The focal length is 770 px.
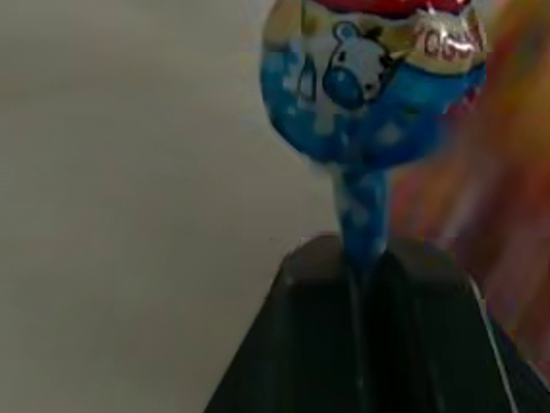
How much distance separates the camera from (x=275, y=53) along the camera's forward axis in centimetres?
8.9

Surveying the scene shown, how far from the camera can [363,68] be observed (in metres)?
0.08

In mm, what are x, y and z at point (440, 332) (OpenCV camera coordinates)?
(15, 12, 69)

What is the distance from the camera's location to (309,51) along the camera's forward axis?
8.5cm

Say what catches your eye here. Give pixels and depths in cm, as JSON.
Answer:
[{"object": "blue-pink lollipop", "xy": [369, 55], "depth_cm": 8.2}]

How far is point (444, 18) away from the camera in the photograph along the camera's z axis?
84 millimetres

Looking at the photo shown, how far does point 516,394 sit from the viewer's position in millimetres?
65

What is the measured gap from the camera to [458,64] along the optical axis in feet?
0.28

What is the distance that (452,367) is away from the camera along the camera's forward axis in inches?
2.58

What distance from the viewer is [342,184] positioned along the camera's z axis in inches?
3.44
